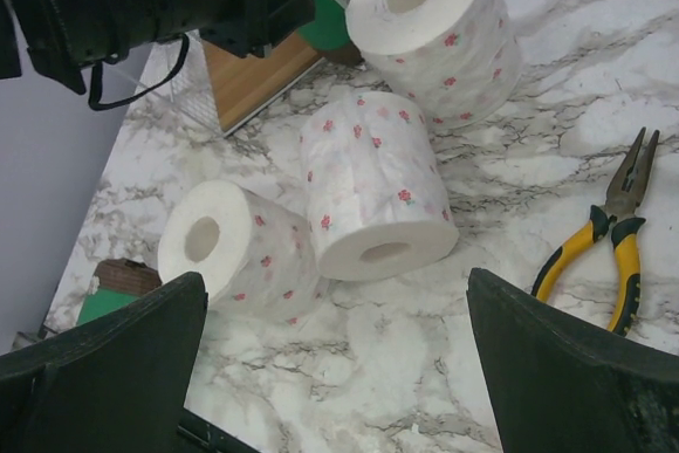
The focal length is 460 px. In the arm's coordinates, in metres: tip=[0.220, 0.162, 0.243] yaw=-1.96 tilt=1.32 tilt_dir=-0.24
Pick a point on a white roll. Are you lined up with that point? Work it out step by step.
White roll: pixel (429, 25)
Where the gripper would land if it went straight down: (513, 356)
Error right in the picture ≈ 0.004 m
Error up in the picture ≈ 0.208 m
Picture right, in the arm's axes = (cos(yaw), sin(yaw)) = (cos(-1.96), sin(-1.96)) = (-0.379, -0.925)
Picture up, in the arm's axes = (-sin(yaw), cos(yaw)) = (0.925, -0.379)
Move = error right · picture right + error up · picture up = 0.004 · (-0.379, -0.925) + 0.208 · (0.925, -0.379) = (0.191, -0.083) m
New position = tip + move = (0.220, 0.162) + (0.191, -0.083) = (0.411, 0.079) m
Length of the move = √(0.191² + (-0.083)²) = 0.208 m
Lined up (within 0.02 m)? 0.208 ≥ 0.02, so no
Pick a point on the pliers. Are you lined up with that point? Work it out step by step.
Pliers: pixel (616, 219)
Where the gripper would land if it went straight down: (513, 356)
Error right in the picture ≈ 0.086 m
Error up in the picture ≈ 0.083 m
Picture right, in the arm's axes = (cos(yaw), sin(yaw)) = (cos(-1.96), sin(-1.96)) = (-0.379, -0.925)
Picture up, in the arm's axes = (-sin(yaw), cos(yaw)) = (0.925, -0.379)
Move = error right · picture right + error up · picture up = 0.086 · (-0.379, -0.925) + 0.083 · (0.925, -0.379) = (0.044, -0.111) m
New position = tip + move = (0.220, 0.162) + (0.044, -0.111) = (0.264, 0.051) m
Length of the move = √(0.044² + (-0.111)²) = 0.119 m
Lined up (within 0.02 m)? 0.119 ≥ 0.02, so no
